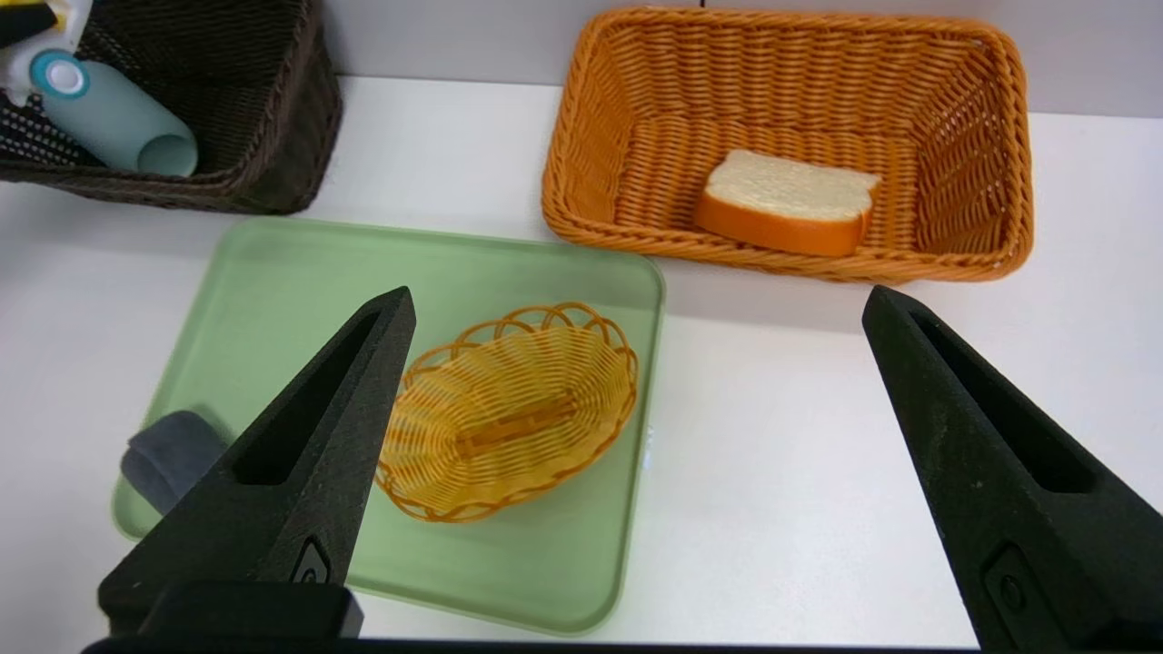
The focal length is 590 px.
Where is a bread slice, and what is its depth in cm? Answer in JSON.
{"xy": [789, 205], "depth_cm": 34.7}
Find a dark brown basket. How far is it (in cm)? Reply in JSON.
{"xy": [228, 57], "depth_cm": 53.9}
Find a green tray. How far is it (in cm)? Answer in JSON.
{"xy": [522, 569], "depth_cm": 38.7}
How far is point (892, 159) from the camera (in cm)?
45.5
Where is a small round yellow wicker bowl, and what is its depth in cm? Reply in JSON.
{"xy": [514, 401], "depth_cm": 41.1}
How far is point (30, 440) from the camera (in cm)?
47.1
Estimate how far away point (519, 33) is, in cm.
48.2
